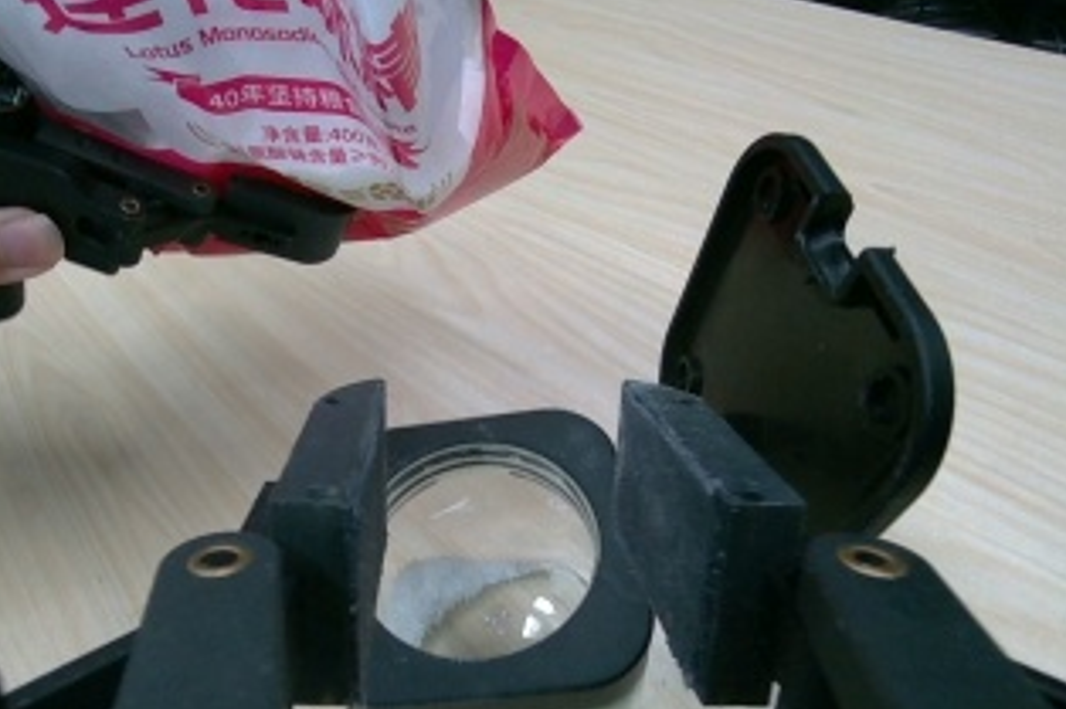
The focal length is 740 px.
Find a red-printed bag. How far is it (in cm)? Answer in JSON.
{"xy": [443, 130], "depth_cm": 16.9}
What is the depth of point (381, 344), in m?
0.34
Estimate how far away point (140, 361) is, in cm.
36.0
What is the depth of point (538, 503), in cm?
24.1
